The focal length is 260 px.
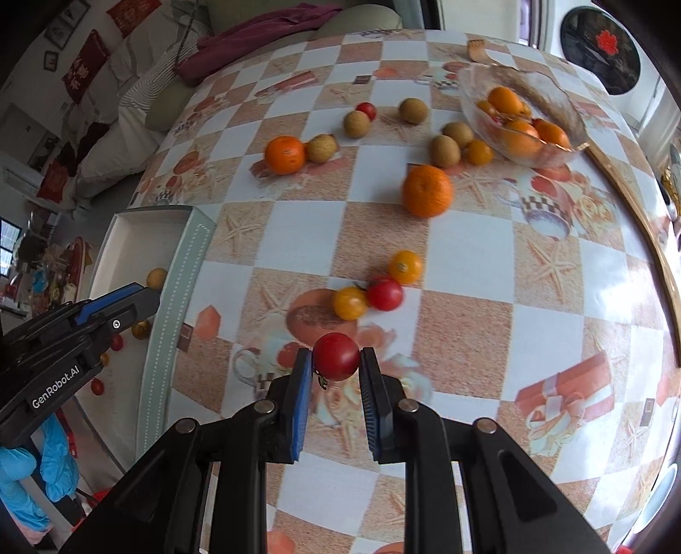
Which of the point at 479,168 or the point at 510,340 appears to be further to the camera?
the point at 479,168

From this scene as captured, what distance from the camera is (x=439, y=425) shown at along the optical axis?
0.209 ft

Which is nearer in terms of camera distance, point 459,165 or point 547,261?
point 547,261

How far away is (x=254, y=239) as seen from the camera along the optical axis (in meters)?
0.214

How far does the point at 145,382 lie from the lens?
172 millimetres

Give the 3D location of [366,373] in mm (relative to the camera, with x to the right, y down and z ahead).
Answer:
(12, 32, 98)

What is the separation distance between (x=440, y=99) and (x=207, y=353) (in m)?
0.333

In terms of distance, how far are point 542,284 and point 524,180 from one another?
0.089m

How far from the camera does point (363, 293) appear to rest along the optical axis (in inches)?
6.41

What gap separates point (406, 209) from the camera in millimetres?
182

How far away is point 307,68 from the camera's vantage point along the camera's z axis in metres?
0.280

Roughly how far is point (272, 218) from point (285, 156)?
5.5 centimetres

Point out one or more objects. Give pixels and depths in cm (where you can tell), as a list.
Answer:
- small red tomato (366, 110): 20.1 cm
- glass bowl (523, 115)

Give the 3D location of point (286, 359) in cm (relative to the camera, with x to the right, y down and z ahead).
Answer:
(-3.4, 4.8, 17.9)

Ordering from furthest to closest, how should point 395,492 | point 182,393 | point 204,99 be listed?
point 204,99 > point 182,393 > point 395,492

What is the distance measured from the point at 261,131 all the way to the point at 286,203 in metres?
0.126

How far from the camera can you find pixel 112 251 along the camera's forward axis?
27.5cm

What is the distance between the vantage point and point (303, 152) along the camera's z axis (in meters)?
0.203
